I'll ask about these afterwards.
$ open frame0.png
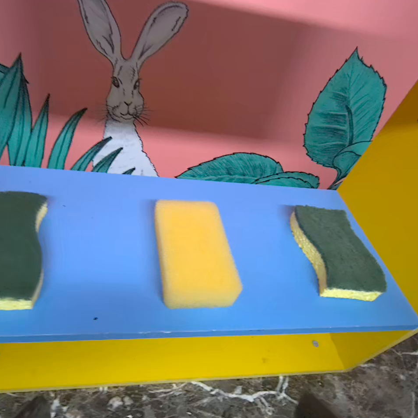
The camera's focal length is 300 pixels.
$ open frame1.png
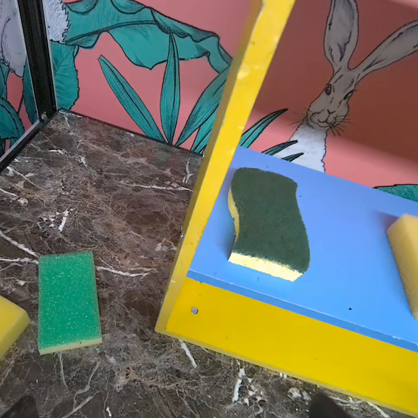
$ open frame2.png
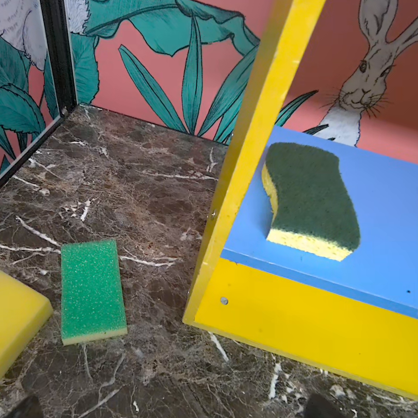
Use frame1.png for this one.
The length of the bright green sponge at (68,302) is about 12 cm.
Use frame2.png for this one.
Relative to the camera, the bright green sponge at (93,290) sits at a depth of 34 cm.
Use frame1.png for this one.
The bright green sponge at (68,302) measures 7 cm across.
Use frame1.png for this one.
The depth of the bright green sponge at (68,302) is 36 cm.
